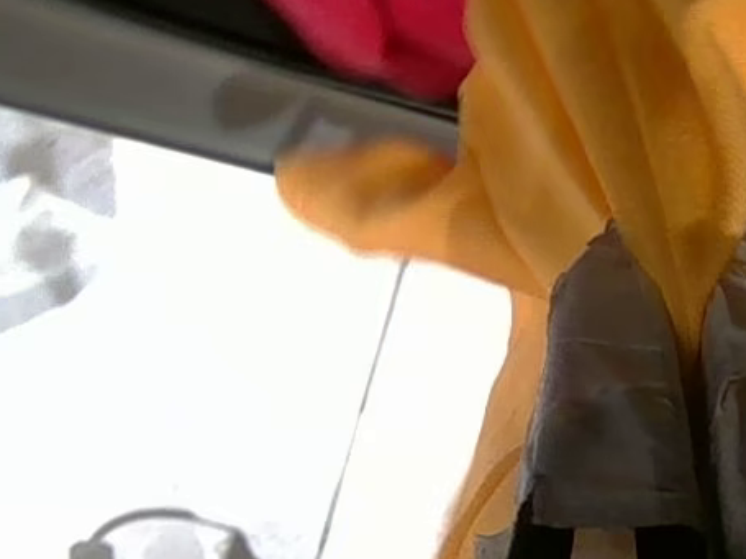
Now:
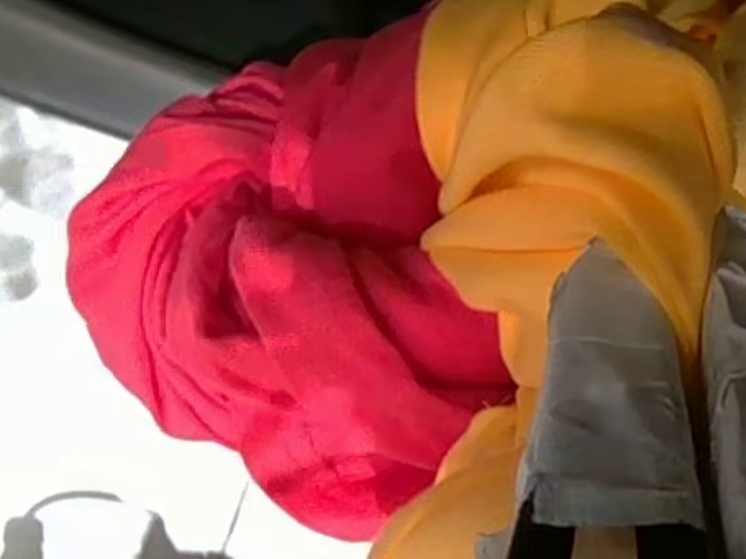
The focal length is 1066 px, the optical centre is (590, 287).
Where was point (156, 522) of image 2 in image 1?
[238, 539]
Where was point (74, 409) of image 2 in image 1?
[135, 421]
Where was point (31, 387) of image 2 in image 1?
[85, 400]
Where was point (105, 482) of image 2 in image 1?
[178, 498]
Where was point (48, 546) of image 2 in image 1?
out of view
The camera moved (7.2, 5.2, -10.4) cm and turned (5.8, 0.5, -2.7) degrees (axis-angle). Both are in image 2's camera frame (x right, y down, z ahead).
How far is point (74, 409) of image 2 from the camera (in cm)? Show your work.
Same point in image 1: (135, 421)
Lens distortion: small
Without the rotation = (135, 421) rotated by (-5.8, -0.5, 2.7) degrees = (108, 511)
Parallax in y = 511 - 409 = 102 px
Pixels from centre = 511 - 287 = 224 px
Depth = (focal length * move down - pixels from centre * move ahead) / parallax = (1066 * 5.2 - 224 * (-10.4)) / 102 = (5543.2 - (-2329.6)) / 102 = 7872.8 / 102 = 77.2 cm
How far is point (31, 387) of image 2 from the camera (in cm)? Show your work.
Same point in image 1: (85, 400)
Lens distortion: small
Without the rotation = (85, 400) rotated by (-5.8, -0.5, 2.7) degrees = (58, 487)
Parallax in y = 487 - 387 = 100 px
Pixels from centre = 487 - 287 = 200 px
Depth = (focal length * move down - pixels from centre * move ahead) / parallax = (1066 * 5.2 - 200 * (-10.4)) / 100 = (5543.2 - (-2080)) / 100 = 7623.2 / 100 = 76.2 cm
